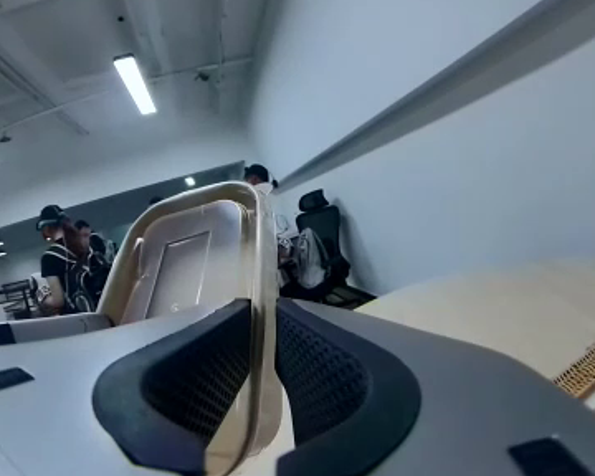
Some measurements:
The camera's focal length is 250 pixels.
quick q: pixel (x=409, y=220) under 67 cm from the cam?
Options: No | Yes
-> No
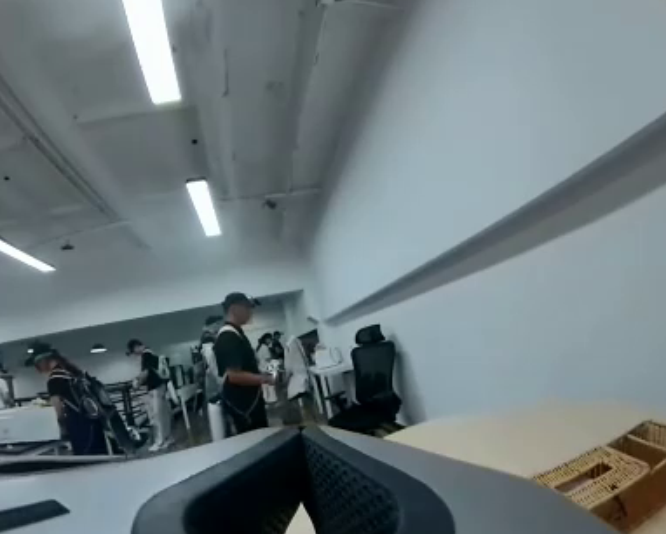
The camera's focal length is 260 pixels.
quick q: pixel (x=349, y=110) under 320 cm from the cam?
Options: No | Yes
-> Yes
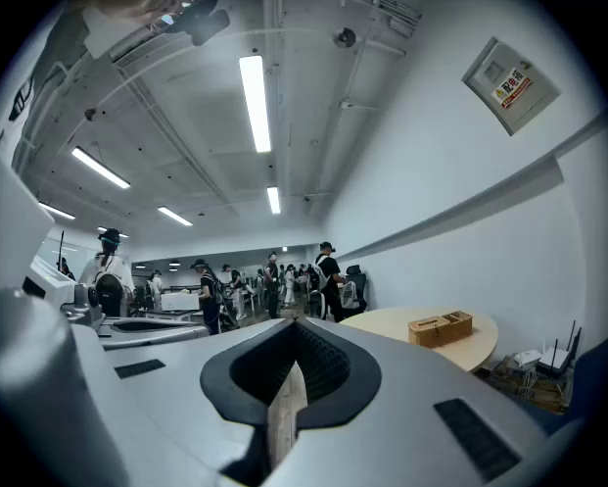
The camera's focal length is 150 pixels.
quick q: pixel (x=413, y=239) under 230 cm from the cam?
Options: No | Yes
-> Yes
